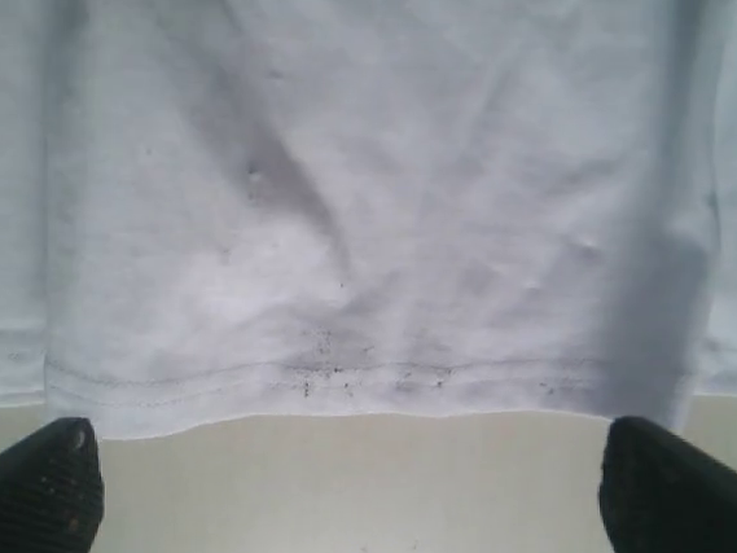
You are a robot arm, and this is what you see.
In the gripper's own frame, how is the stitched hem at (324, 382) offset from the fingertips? Left by 9 mm / down by 40 mm / forward by 104 mm.
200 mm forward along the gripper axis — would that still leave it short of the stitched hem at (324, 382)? No.
